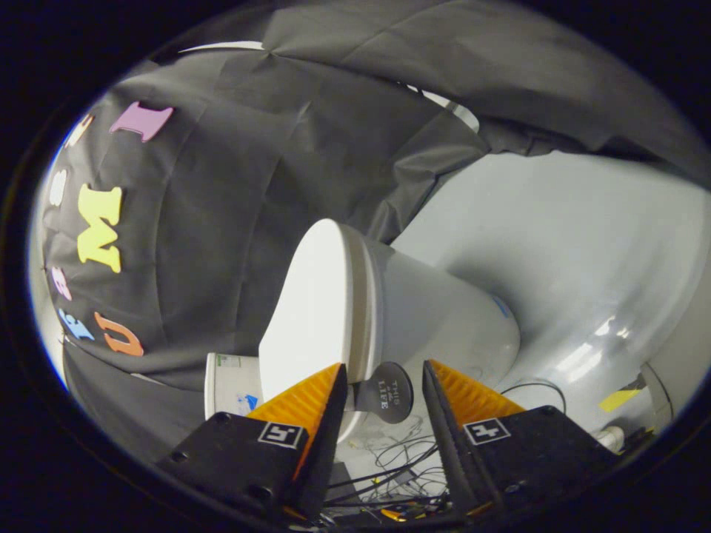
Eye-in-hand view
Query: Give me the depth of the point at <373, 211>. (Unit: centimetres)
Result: 100.3cm.
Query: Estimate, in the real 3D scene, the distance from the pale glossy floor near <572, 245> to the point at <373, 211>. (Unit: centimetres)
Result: 79.4cm.
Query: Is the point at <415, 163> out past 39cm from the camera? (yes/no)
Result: Yes.
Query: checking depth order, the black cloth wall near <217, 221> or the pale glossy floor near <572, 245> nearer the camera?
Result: The pale glossy floor.
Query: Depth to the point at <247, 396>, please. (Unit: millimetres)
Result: 443mm.
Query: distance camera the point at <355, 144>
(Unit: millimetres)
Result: 770mm.
